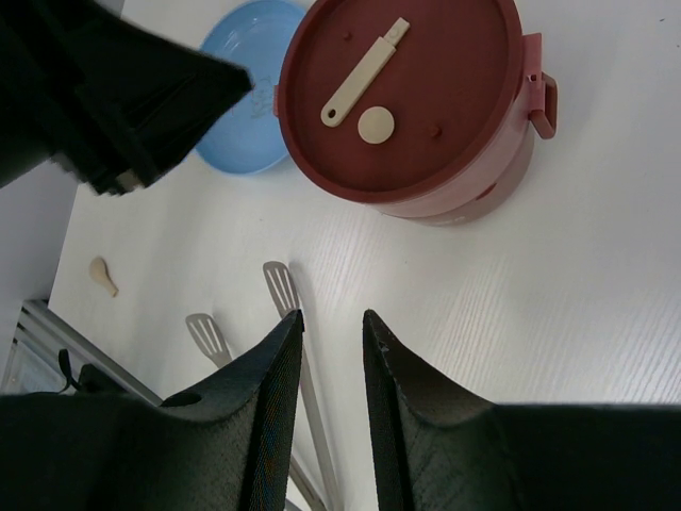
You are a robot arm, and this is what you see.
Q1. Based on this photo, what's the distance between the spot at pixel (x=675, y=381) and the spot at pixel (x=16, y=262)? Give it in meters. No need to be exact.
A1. 0.88 meters

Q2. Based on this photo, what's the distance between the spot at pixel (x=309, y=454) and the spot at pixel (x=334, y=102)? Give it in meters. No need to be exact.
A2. 0.35 meters

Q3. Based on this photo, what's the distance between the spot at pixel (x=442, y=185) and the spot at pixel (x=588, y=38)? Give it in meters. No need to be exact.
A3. 0.23 meters

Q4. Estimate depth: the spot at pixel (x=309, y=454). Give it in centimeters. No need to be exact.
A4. 44 centimeters

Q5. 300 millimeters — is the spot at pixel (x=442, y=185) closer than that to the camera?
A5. yes

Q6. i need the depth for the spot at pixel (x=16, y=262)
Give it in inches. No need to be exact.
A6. 27 inches

